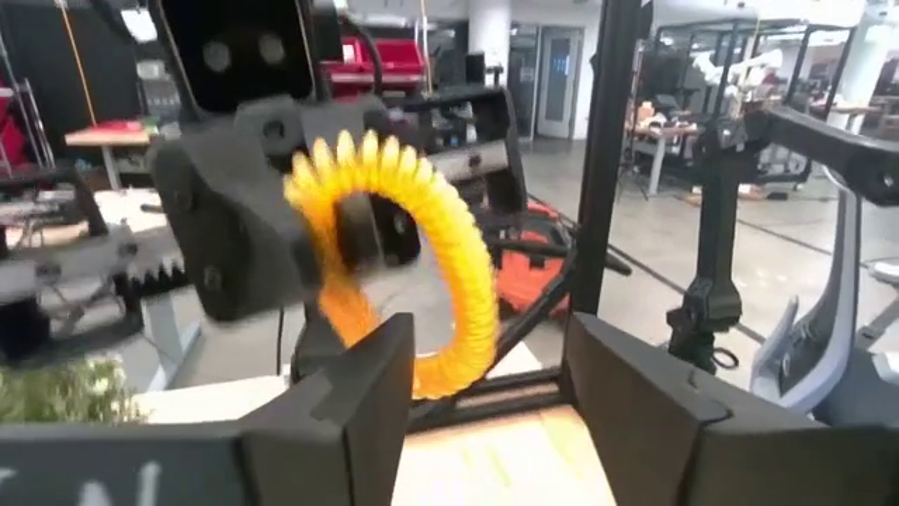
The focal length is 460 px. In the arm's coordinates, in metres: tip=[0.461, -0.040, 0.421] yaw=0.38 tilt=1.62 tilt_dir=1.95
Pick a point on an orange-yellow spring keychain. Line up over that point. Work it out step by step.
Orange-yellow spring keychain: at (382, 169)
Where the gripper would land: (495, 336)
Gap right in the picture ≈ -0.024 m
Gap up in the picture ≈ -0.007 m, after correcting for the viewing angle (in raw pixels, the point is above the landing spot)
Picture right, in the arm's axes = (cos(yaw), sin(yaw)) = (cos(0.38), sin(0.38)) = (0.929, 0.371)
Picture up, in the arm's axes = (-sin(yaw), cos(yaw)) = (-0.371, 0.929)
Move = gap right × picture right + gap up × picture up = -0.024 × (0.929, 0.371) + (-0.007) × (-0.371, 0.929) = (-0.020, -0.015) m
Goal = tip + move = (0.461, -0.040) + (-0.020, -0.015) = (0.441, -0.055) m
Length of the move = √((-0.020)² + (-0.015)²) = 0.025 m
Already lined up (within 0.02 m)? 0.025 ≥ 0.02, so no
